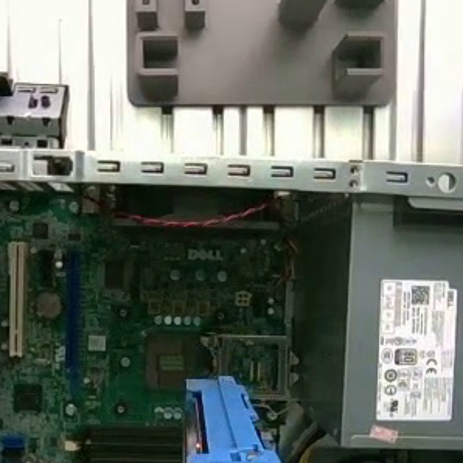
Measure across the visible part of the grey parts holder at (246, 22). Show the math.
Real span ~ 20.7 cm
Edge pixels: (128, 23), (395, 23)
Span in pixels = 395 - 128 = 267 px
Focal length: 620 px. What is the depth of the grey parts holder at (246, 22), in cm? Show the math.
Depth = focal length * real span / span in pixels = 620 * 20.7 / 267 = 48.1 cm
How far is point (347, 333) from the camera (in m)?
0.34
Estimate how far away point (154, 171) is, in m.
0.31
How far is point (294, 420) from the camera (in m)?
0.49
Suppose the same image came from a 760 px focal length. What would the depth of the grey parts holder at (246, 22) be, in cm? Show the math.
Depth = focal length * real span / span in pixels = 760 * 20.7 / 267 = 58.9 cm
